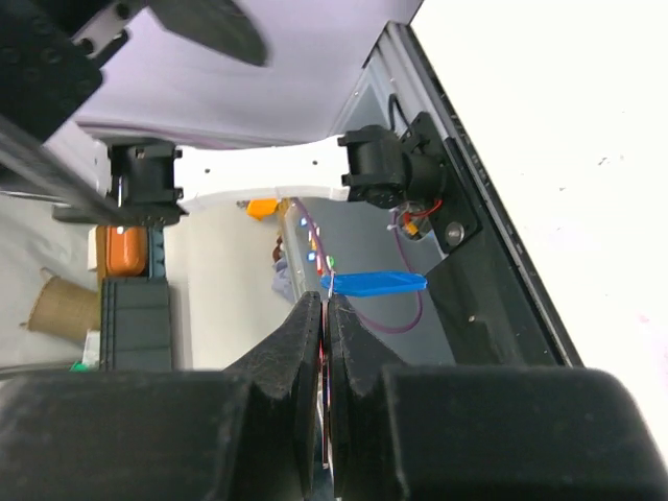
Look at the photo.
I'd like the distance from the camera to the tag located at (x=374, y=282). Use m. Reply in plain English. -> 0.155 m, roughly.
Determine whether the spot at (x=415, y=212) is positioned at a distance of less than 1.4 m from the camera. (yes/no) -> Yes.
Figure out the depth difference between the spot at (x=212, y=246) and the closer spot at (x=221, y=125)
Use m. Reply in plain English. -> Roughly 1.746 m farther from the camera.
Need depth of the spot at (x=76, y=57) from the camera. Use m. Reply in plain English. -> Maybe 0.157 m.
From the camera, how far is the spot at (x=249, y=244), in m? Reply in plain English. -> 2.608 m.
Need depth of the spot at (x=217, y=262) from the camera. Use m. Reply in plain English. -> I'd estimate 2.458 m.
What distance is the spot at (x=617, y=77) from the camera at, in m? Reply in plain English. -> 0.354 m or so.
Give the 3D distance separating the tag located at (x=374, y=282) and the spot at (x=217, y=262). Use m. Reply in plain English. -> Just about 2.408 m.
